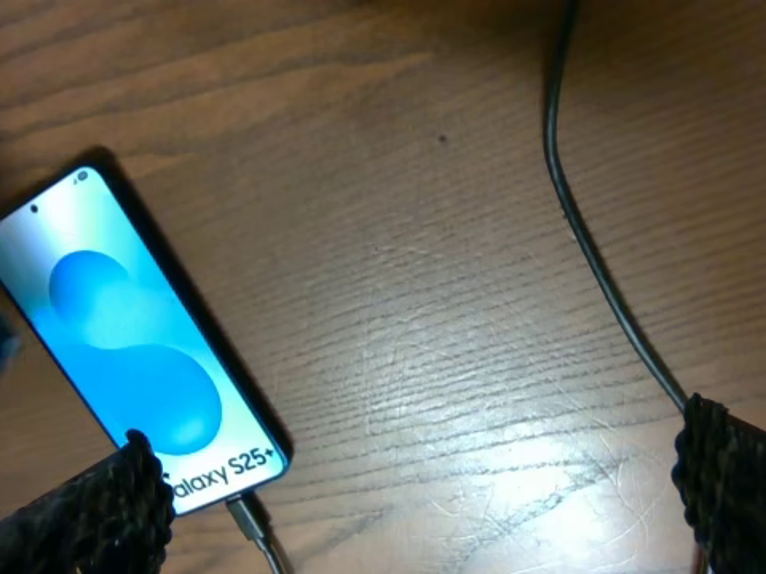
How far in front of the tool tip does the phone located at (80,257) sit along the gripper's axis, ignoring sideways offset? Reply in plain English. -> In the pointing direction, the distance still to close between the jaws and the phone is 0.127 m.
Left or right: where is the phone relative to the jaws? Reply in plain English. -> Horizontally, the phone is offset from the gripper to the left.
